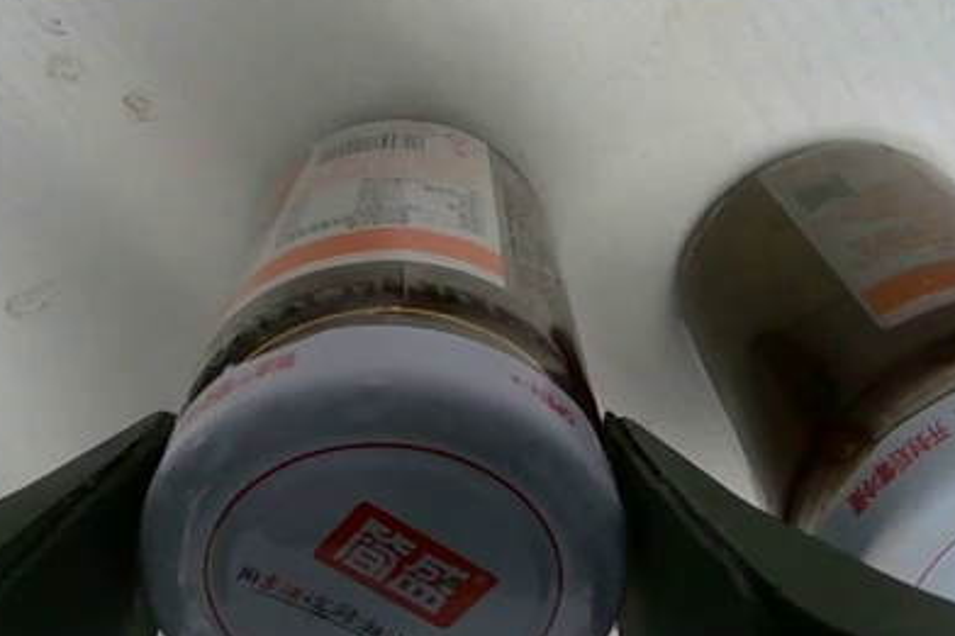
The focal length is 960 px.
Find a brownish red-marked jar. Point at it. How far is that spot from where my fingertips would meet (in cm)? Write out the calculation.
Where the fingertips would meet: pixel (391, 435), depth ≈ 14.9 cm
Brownish red-marked jar: pixel (386, 534), depth ≈ 11.3 cm
Forward = object depth - fingertip depth = 11.3 - 14.9 = -3.6 cm
Right of the fingertips ≈ 0.1 cm
Down from the fingertips ≈ 0.8 cm
Distance = sqrt(forward^2 + right^2 + down^2) = sqrt((-3.6)^2 + 0.1^2 + 0.8^2) = 3.7 cm
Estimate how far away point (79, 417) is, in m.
0.221
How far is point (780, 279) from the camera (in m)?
0.161
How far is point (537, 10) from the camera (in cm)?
17.6
